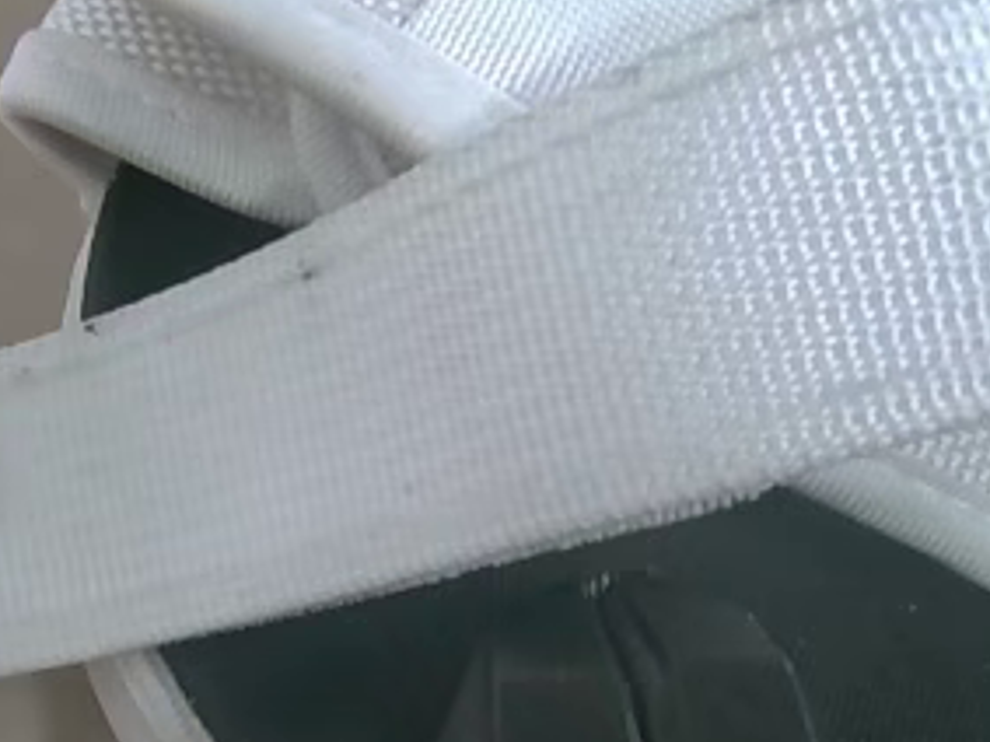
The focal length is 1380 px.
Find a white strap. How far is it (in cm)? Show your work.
Location: (771, 253)
Edge pixels: (430, 163), (559, 545)
Size in pixels = √((559 - 430)² + (545 - 163)²) = 403 px
Real size ≈ 2.7 cm
Distance from the camera = focal length · real size / size in pixels = 1380 · 2.7 / 403 = 9.2 cm
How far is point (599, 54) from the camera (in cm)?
9.7
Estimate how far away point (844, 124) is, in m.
0.085
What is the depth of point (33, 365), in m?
0.104
